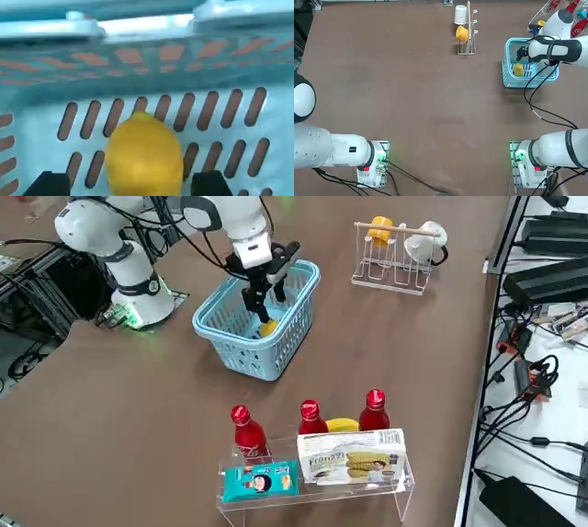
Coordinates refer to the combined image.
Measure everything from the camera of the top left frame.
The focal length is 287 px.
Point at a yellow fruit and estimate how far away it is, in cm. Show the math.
Position in the image: (145, 165)
Edge pixels: (106, 167), (182, 167)
Span in the image = 182 − 106 = 76 px
True span ≈ 5.9 cm
Distance from the camera = focal length × true span / span in the image = 287 × 5.9 / 76 = 22.3 cm
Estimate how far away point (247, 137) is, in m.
0.26
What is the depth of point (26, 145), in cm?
26.4
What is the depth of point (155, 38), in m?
0.10
